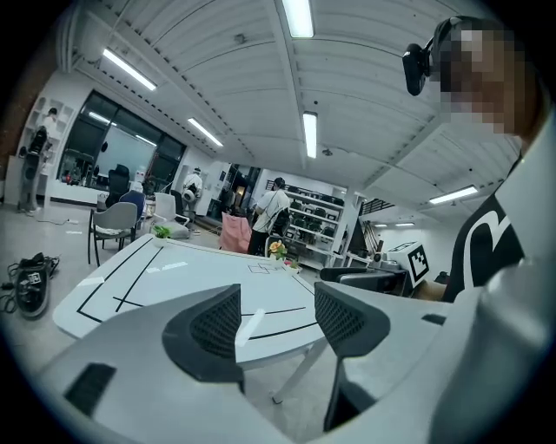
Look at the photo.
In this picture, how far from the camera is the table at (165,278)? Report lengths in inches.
12.0 in
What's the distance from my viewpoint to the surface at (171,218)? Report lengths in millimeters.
1953 mm
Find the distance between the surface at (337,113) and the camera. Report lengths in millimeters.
1660 mm
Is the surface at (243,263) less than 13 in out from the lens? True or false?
false
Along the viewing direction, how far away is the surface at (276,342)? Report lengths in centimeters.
24.4 cm
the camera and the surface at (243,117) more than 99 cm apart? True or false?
true
